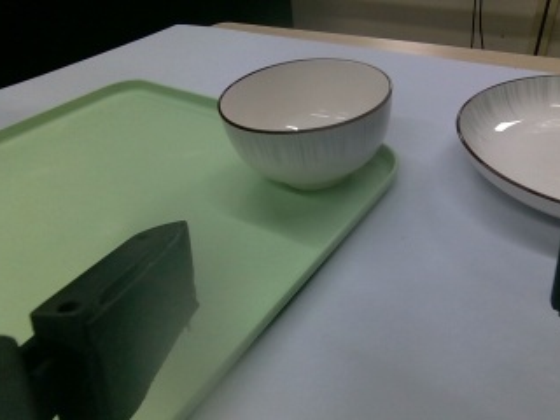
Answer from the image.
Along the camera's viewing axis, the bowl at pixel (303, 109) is 11.9 in out.
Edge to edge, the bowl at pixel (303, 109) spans 3.9 in.
